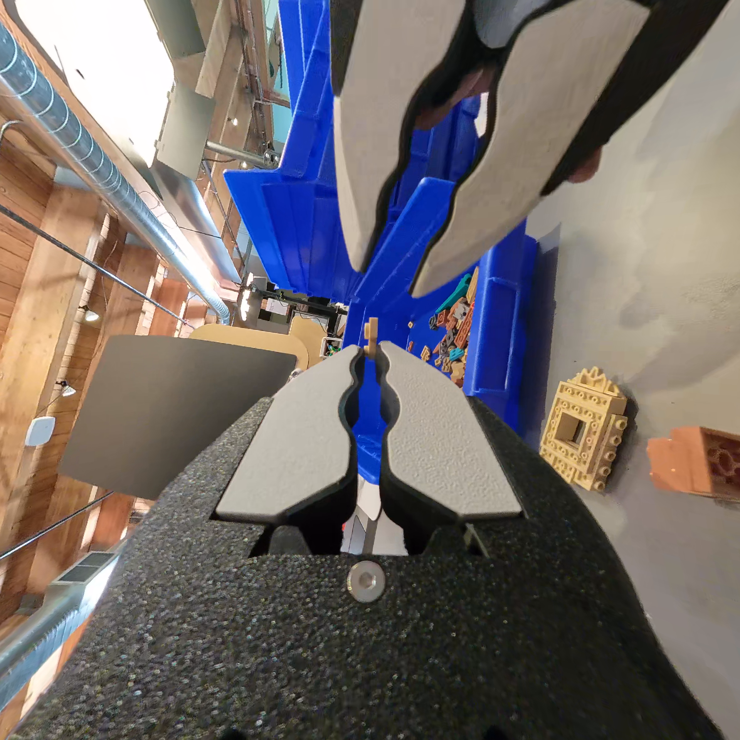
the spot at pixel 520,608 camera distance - 47 millimeters.
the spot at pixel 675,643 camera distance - 119 millimeters.
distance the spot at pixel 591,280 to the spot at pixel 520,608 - 204 millimeters.
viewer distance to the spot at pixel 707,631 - 112 millimeters.
